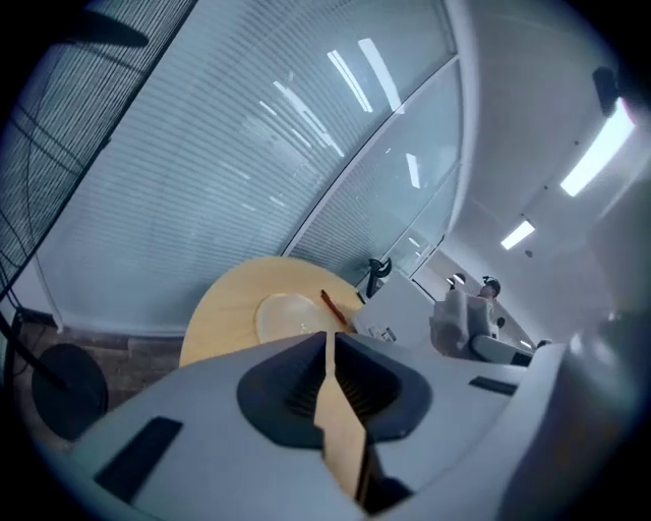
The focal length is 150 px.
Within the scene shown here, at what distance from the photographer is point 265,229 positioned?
60.5cm

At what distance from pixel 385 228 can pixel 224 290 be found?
113.4 centimetres

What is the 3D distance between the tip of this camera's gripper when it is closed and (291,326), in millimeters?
276

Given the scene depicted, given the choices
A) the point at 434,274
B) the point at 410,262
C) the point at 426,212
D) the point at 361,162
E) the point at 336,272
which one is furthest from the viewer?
the point at 434,274

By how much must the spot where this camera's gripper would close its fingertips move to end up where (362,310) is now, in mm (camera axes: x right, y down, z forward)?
(117, 124, 397)

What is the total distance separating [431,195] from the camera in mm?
1252

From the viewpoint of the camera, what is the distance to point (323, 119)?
418mm

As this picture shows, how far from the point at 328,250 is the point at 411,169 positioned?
766 millimetres

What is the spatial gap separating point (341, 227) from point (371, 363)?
827 millimetres

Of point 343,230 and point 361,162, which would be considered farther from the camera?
point 343,230

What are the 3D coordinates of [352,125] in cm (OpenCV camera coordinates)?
(10.1, -51.9, 47.9)

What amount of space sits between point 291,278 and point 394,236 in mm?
1139

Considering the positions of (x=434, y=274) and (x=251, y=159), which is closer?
(x=251, y=159)

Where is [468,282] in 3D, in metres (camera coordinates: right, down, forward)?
(4.237, 0.685, 3.600)

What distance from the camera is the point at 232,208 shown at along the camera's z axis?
467 mm

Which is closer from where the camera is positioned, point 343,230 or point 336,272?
point 343,230

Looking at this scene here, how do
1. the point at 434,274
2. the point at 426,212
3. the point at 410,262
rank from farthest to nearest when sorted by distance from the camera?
the point at 434,274, the point at 410,262, the point at 426,212

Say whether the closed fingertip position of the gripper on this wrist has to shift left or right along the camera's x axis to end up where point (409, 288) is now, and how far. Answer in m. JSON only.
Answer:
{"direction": "right", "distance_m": 0.234}

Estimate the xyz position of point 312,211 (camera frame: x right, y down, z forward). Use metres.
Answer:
(-0.060, -0.211, 0.651)

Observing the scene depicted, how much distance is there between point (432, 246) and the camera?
2.81 metres

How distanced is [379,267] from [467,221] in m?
3.28

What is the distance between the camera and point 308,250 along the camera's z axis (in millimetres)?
834

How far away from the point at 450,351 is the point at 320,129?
2.211ft

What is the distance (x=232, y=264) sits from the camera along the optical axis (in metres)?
0.61

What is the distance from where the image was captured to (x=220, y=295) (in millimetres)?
281

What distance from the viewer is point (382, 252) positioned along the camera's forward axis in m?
1.44

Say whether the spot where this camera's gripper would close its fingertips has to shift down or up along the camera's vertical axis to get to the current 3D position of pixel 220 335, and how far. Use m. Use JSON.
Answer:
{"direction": "down", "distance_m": 0.079}
